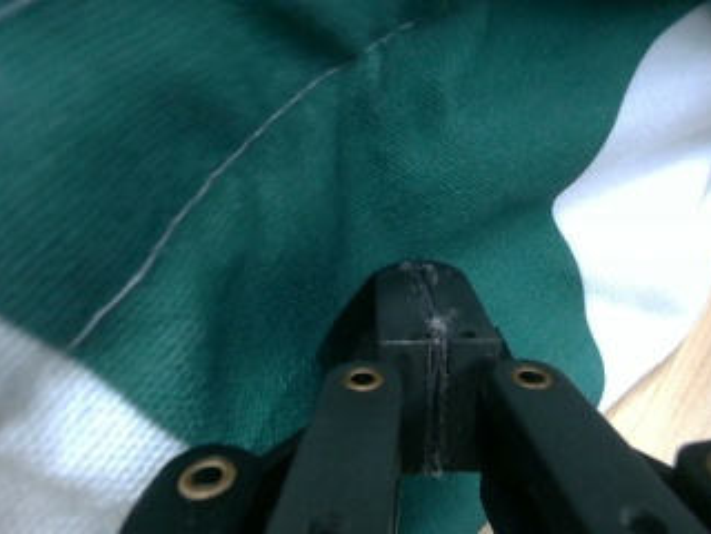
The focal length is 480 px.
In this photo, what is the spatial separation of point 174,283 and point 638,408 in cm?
12.5

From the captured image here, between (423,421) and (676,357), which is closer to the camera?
(423,421)

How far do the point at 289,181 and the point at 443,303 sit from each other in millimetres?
53

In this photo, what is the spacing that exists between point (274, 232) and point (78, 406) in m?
0.06

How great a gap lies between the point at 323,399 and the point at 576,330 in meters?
0.09

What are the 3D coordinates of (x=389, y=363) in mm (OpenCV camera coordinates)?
(6, 16, 79)

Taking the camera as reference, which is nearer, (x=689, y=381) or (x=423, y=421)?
(x=423, y=421)

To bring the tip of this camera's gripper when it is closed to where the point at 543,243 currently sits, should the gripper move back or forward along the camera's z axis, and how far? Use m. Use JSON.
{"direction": "forward", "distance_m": 0.038}

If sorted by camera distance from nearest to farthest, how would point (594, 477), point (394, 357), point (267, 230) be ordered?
point (594, 477)
point (394, 357)
point (267, 230)

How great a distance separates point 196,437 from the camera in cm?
8.6

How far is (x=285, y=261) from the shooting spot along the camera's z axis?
0.395ft

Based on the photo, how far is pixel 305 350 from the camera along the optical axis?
104 mm

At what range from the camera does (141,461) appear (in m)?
0.09

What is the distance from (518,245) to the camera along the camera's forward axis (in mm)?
143

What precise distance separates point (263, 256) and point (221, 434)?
43 mm

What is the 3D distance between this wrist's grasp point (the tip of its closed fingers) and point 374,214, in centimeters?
2.3

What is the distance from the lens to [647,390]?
133 millimetres

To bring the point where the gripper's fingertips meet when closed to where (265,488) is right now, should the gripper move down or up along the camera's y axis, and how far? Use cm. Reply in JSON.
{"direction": "down", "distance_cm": 2.1}

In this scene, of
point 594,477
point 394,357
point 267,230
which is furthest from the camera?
point 267,230

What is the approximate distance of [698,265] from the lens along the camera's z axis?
0.518 ft

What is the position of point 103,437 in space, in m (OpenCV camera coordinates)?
(-0.051, 0.034, 0.099)

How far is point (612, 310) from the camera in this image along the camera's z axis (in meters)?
0.15

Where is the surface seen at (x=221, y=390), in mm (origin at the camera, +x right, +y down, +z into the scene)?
(-25, 23, 90)

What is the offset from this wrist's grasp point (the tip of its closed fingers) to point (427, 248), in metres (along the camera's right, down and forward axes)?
(0.004, -0.011, 0.015)

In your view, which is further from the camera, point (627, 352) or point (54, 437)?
point (627, 352)

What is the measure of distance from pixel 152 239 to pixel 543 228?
115 millimetres

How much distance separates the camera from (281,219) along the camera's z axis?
119 mm
